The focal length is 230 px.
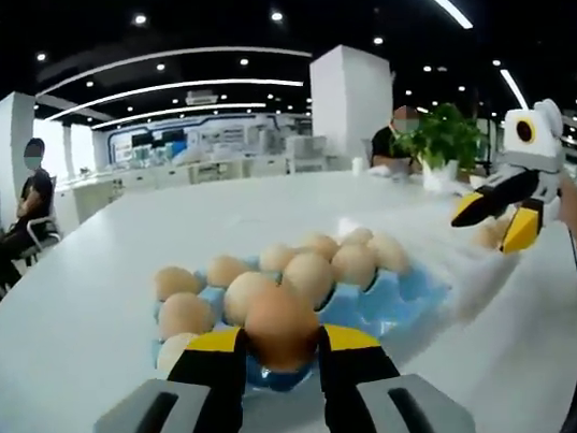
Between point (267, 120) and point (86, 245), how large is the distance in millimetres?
6335

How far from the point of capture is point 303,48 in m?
3.321

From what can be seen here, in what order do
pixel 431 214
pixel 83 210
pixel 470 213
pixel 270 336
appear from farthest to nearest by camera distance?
pixel 83 210, pixel 431 214, pixel 470 213, pixel 270 336

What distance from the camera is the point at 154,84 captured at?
3.939 metres

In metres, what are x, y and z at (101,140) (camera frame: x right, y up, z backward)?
(-5.766, 2.441, -5.019)

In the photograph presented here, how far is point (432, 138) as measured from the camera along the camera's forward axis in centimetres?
64.4

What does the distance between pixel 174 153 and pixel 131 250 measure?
3415 millimetres

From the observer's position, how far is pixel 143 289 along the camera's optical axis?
0.220 m

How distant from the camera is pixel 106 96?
3.526m

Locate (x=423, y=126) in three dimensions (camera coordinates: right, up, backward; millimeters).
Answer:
(505, 334, -690)

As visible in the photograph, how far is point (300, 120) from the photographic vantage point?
6020mm

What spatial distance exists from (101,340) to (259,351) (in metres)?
0.169

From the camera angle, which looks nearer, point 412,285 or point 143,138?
point 412,285

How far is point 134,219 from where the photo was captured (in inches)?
19.04

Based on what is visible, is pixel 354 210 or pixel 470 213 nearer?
pixel 470 213

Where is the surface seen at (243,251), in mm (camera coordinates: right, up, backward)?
(-65, -51, -322)

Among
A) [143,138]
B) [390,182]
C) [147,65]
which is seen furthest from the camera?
[143,138]

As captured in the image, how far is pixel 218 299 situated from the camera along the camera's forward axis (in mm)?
159

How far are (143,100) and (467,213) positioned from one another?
7.043m

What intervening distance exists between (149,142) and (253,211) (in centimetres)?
586.0

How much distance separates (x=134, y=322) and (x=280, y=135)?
3650 mm

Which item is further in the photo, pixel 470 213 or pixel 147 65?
pixel 147 65

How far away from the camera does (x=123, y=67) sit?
273.5cm
